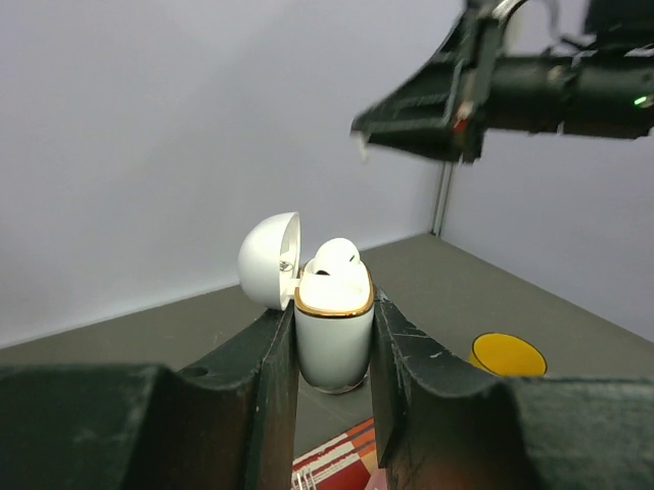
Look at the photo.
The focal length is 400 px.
closer to camera: the point at [85, 97] or the point at [199, 194]?
The point at [85, 97]

How far away from the viewer does the point at [503, 159] sit?
About 90.1 centimetres

What distance is there between the point at [85, 97] and the point at [450, 337]?
About 65.3 centimetres

How far does the point at [18, 119] lie from the point of view of this shot?
About 51.3 centimetres

I need to know: is the point at [393, 203] nearer the camera than the point at [450, 337] is? True or false?
False

Depth estimate for the point at [578, 354], please.
About 63.5 centimetres

